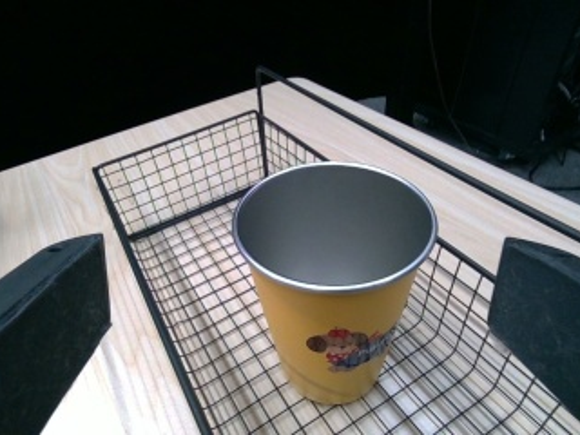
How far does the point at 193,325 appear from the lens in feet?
0.876

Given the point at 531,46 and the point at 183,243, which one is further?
the point at 531,46

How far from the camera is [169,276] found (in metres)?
0.306

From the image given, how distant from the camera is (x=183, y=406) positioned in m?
0.226

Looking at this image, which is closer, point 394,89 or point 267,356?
point 267,356

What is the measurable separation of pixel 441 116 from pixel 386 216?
1594mm

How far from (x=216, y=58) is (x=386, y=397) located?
1033 millimetres

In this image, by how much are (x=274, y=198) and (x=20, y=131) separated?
0.909 m

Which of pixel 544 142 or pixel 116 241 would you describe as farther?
pixel 544 142

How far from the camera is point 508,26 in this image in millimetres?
1326

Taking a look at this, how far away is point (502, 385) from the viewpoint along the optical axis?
0.229 metres

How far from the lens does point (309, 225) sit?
221 mm

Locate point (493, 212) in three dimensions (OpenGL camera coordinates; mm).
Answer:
(170, 4, -343)

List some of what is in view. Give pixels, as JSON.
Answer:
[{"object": "cup", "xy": [334, 280]}]

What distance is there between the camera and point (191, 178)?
413 mm

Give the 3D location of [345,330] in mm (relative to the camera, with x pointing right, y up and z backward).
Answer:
(22, -46, -162)

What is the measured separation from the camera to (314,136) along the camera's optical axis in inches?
18.25

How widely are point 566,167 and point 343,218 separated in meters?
1.651
